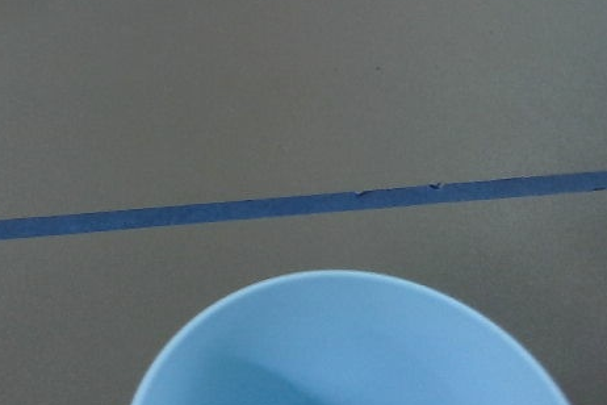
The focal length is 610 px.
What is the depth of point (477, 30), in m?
0.323
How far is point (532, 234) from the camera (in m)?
0.236
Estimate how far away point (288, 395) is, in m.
0.168
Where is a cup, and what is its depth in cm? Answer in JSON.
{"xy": [358, 392], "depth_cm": 16.6}
